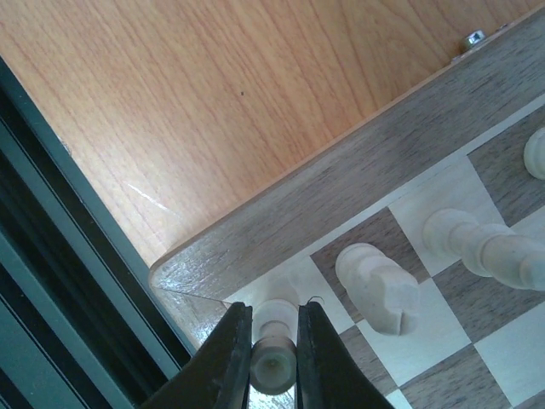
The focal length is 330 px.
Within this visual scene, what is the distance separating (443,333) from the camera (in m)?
0.117

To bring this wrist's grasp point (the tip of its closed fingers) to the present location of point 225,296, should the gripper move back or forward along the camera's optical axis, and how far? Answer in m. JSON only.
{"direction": "forward", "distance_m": 0.018}

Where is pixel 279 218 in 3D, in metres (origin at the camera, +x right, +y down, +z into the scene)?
(0.002, 0.005, 0.110)

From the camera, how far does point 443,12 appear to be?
0.410 feet

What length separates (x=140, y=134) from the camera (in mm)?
129

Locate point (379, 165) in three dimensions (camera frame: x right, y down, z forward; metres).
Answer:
(0.035, -0.012, 0.108)

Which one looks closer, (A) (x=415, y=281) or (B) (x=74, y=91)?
(A) (x=415, y=281)

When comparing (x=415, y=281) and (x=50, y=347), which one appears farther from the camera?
(x=50, y=347)

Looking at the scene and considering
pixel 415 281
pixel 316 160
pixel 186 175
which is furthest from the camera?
pixel 186 175

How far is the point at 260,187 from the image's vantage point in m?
0.133

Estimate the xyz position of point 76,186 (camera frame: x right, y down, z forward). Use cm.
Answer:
(-9.2, -0.8, 15.5)

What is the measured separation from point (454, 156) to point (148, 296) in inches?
5.71

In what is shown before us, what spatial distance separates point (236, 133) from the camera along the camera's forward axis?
0.426 feet

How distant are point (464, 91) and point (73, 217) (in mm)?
169

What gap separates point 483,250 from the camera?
8.4 centimetres

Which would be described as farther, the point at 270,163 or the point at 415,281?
the point at 270,163

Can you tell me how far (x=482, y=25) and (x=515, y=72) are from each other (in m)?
0.034

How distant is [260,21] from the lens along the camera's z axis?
124 mm

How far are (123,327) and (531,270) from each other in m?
0.163

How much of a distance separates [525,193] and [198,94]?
0.121 meters

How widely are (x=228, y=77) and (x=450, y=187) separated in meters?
0.088

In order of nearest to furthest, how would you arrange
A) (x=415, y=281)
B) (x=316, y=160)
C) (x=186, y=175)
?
(x=415, y=281) < (x=316, y=160) < (x=186, y=175)

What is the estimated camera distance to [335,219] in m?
0.111

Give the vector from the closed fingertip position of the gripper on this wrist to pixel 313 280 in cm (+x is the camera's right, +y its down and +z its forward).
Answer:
(1.3, -0.8, 1.8)

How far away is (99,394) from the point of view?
14.7 cm

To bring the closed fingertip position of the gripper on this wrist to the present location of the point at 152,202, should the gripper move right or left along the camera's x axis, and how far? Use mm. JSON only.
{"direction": "left", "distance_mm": 49}

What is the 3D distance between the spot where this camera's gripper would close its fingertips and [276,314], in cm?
0.4
